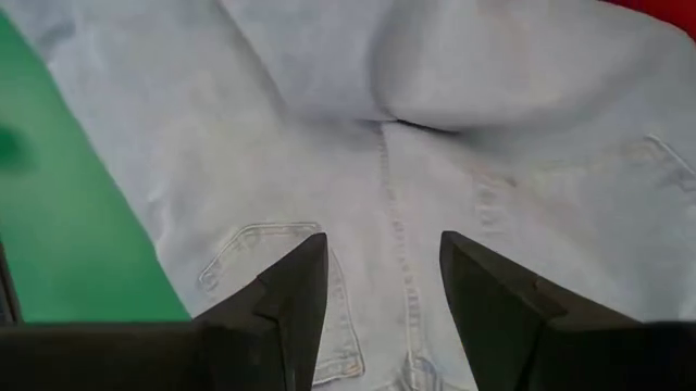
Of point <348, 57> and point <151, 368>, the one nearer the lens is point <151, 368>.
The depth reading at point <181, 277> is three hundred sixty millimetres.
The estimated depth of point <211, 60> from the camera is three hundred sixty-two millimetres.
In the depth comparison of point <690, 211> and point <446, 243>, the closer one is point <446, 243>.
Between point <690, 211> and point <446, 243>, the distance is two hundred twenty-two millimetres.
